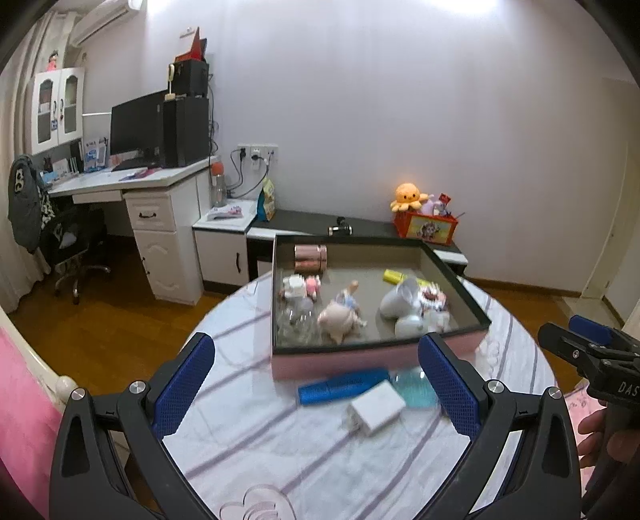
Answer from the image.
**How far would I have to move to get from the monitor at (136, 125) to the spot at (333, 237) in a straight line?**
150.7 cm

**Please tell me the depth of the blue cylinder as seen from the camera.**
22.9 cm

